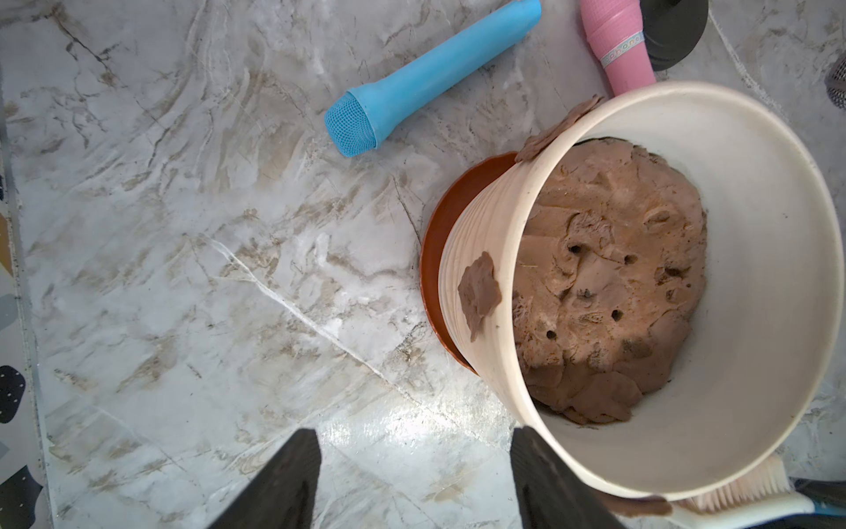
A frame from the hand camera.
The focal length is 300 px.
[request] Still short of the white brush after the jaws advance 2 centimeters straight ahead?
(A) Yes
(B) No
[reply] A
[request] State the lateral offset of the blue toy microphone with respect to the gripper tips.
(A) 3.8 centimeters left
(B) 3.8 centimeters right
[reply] A
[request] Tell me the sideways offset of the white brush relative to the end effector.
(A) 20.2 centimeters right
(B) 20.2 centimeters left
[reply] A
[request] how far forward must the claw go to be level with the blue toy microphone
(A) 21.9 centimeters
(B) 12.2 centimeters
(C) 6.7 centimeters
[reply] A
